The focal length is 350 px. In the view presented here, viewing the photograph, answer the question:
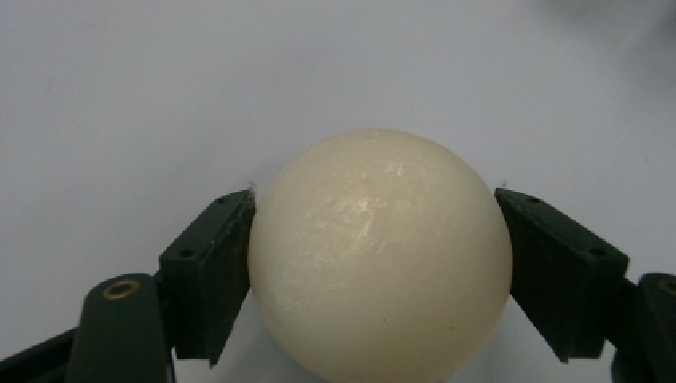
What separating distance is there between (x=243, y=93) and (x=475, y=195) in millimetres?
108

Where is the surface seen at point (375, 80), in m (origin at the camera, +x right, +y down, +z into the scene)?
(0.017, -0.048, 0.150)

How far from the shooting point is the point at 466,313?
0.07 m

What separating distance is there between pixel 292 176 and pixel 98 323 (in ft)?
0.15

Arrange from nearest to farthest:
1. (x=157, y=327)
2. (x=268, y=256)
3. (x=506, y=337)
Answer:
(x=157, y=327), (x=268, y=256), (x=506, y=337)

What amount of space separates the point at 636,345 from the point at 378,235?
4.9 cm

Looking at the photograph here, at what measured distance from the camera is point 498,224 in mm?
81

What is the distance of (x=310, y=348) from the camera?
7.2cm

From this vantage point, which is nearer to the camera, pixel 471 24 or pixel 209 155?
pixel 209 155

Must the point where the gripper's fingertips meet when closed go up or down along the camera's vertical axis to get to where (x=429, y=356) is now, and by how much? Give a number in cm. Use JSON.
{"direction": "down", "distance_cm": 2.8}

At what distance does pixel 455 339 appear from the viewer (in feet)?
0.24

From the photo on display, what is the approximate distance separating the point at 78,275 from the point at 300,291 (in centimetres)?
9.4

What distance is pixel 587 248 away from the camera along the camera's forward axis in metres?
0.07

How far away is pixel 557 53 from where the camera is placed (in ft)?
0.51

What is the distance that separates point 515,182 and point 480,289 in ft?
0.24

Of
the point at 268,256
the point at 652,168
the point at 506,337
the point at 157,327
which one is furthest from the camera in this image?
the point at 652,168

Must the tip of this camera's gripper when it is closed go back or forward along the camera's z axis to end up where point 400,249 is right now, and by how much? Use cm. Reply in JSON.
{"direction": "back", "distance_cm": 4.0}

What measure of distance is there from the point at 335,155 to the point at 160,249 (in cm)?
7.9

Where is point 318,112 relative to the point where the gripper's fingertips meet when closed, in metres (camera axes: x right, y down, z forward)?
(-0.018, -0.039, 0.032)

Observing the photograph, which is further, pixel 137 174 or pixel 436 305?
pixel 137 174

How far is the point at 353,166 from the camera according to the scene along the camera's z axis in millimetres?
80

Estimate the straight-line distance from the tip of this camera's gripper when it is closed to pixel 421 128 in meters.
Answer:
0.05

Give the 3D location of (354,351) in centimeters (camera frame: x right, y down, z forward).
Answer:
(0.4, 3.3, 7.0)

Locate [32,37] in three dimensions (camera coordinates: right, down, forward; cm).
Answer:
(-14.3, -7.2, 16.2)

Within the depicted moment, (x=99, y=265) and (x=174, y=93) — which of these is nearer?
(x=99, y=265)

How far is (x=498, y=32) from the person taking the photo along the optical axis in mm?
161

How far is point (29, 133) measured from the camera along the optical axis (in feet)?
0.46
